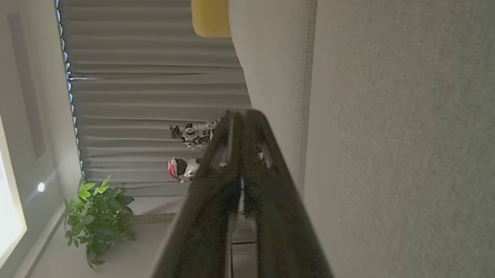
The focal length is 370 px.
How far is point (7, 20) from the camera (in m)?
3.34
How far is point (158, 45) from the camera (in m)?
3.98
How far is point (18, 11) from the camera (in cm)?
347.0
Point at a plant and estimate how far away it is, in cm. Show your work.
Position in the image: (97, 210)
Edges: (77, 191), (117, 242)
Span in the image = sqrt((117 - 77)^2 + (242 - 191)^2) = 65 px
Real span ≈ 64.9 cm
Depth = focal length * real span / span in the image = 370 * 64.9 / 65 = 369.4 cm
